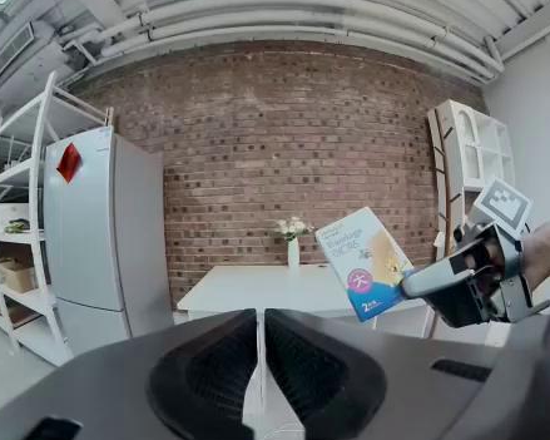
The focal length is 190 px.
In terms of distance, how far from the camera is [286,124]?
130.5 centimetres

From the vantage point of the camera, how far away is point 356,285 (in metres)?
0.22

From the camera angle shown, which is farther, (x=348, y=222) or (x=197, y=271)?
(x=197, y=271)

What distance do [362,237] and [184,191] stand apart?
1.29m

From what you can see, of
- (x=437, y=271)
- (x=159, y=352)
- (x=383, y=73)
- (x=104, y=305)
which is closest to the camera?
(x=159, y=352)

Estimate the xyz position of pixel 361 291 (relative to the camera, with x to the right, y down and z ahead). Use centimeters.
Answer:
(10.6, 8.7, 21.4)

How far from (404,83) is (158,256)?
2.54 m

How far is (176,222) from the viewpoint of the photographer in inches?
49.84

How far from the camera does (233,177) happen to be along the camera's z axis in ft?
4.21

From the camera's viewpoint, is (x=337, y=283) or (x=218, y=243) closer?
(x=337, y=283)

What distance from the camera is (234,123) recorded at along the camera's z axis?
4.184ft

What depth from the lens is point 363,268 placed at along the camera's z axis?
8.90 inches

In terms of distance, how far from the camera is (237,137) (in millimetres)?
1279

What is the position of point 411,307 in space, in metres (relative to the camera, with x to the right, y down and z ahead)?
(0.673, 0.427, 0.776)

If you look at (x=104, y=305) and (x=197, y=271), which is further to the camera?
(x=197, y=271)

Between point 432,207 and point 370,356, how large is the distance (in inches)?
76.29

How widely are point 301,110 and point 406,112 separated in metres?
1.00

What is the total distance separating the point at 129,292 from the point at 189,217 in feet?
2.12

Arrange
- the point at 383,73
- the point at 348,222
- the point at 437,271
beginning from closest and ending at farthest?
the point at 437,271, the point at 348,222, the point at 383,73

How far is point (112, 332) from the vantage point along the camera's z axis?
26.15 inches

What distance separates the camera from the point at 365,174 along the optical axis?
53.55 inches

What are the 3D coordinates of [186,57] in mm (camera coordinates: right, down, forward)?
(-751, -1420, 1241)

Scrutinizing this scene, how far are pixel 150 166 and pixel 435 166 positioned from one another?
2267 millimetres
